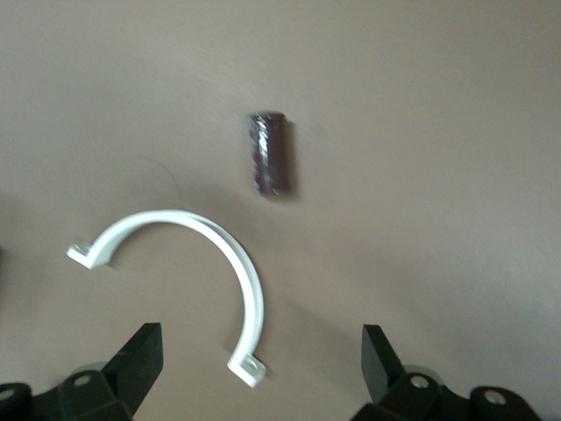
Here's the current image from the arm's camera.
<question>How is the white curved plastic hook positioned relative to the gripper's fingertips? Answer with x, y, z in mm, where the camera axes are x right, y down, z forward.</question>
<answer>-153, -27, 127</answer>
<question>With x right, y down, z forward as the camera axes, give the position of the dark brown electrolytic capacitor relative to the gripper's fingertips in mm.</question>
<answer>-1, -123, 91</answer>
